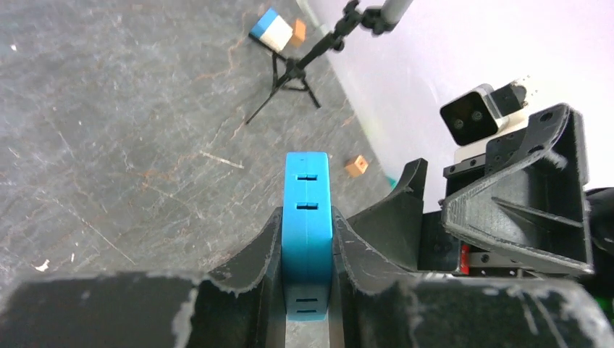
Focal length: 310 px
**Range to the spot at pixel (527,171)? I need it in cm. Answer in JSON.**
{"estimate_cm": 17.6}

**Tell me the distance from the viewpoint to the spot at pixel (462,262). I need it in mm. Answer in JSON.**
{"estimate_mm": 222}

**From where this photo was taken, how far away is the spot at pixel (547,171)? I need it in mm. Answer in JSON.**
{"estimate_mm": 180}

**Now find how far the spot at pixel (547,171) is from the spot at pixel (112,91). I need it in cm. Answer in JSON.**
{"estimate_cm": 44.4}

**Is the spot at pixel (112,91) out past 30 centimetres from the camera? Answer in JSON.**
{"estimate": true}

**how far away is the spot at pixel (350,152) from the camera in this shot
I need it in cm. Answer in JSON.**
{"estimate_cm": 66.3}

